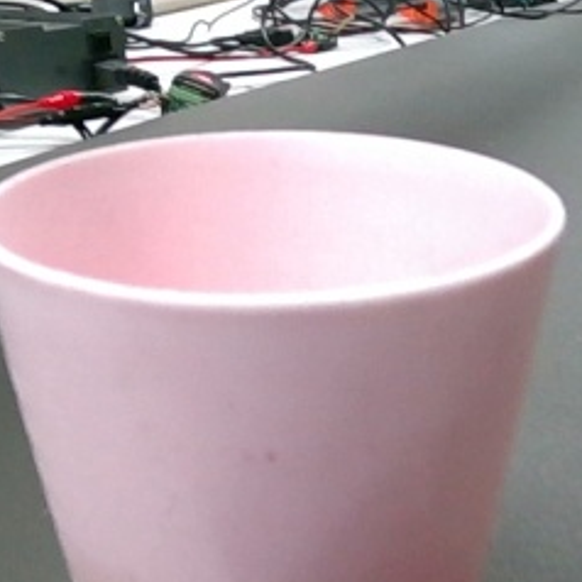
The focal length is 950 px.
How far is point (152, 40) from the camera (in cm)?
94.9
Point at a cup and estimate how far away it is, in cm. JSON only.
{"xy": [267, 333], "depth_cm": 9.5}
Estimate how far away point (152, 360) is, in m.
0.10
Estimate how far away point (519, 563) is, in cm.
18.7
